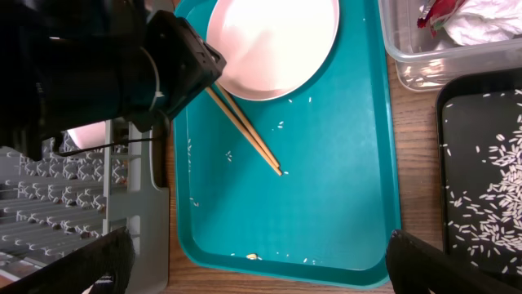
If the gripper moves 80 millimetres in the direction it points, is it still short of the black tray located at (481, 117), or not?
Yes
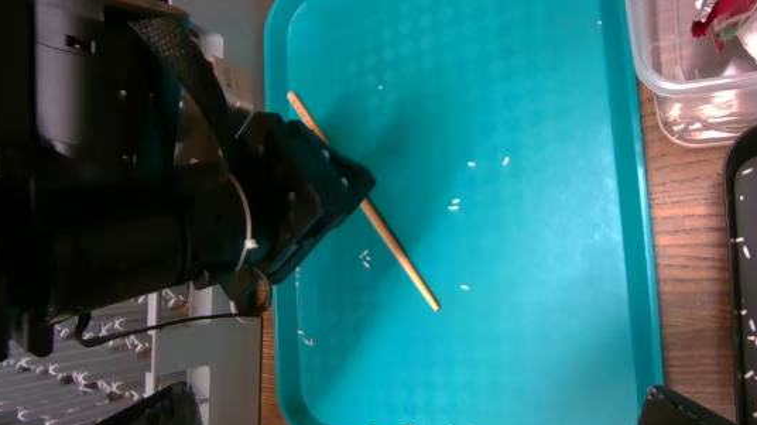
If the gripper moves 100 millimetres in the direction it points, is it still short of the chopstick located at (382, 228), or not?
Yes
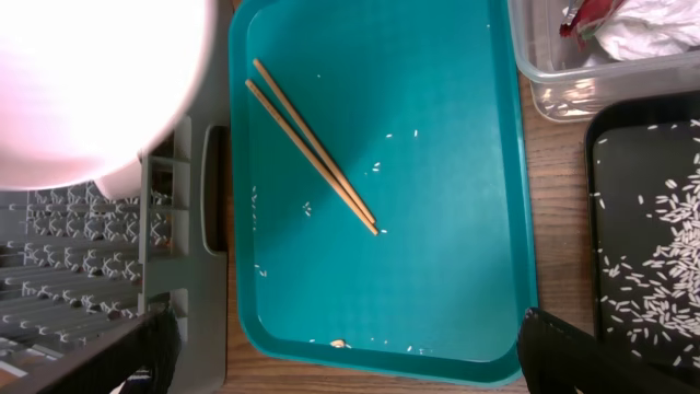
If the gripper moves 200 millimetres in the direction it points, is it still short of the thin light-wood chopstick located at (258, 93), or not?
Yes
